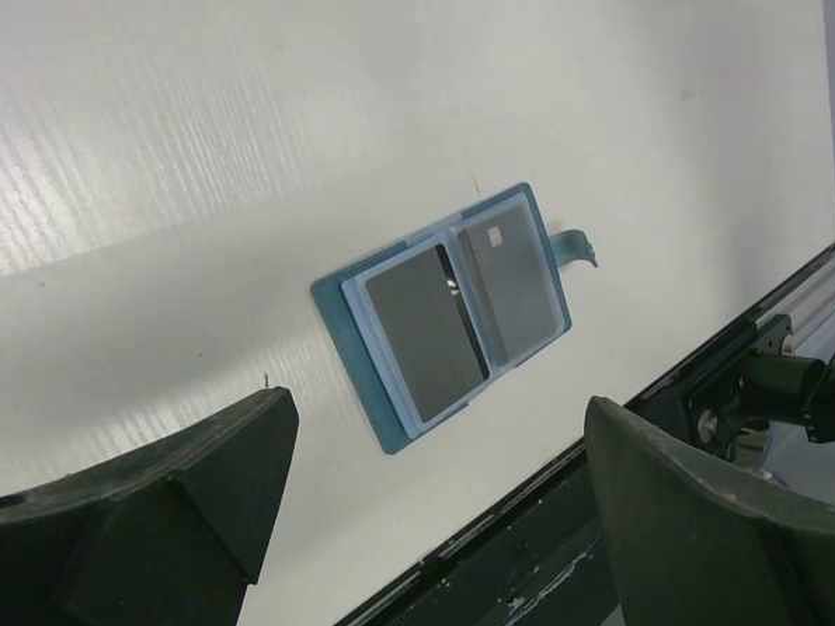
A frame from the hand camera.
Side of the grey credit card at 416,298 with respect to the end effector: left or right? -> Left
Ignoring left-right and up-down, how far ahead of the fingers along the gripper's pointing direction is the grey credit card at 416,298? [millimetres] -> 121 mm
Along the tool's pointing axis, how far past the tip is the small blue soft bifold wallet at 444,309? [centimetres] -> 12.4 cm
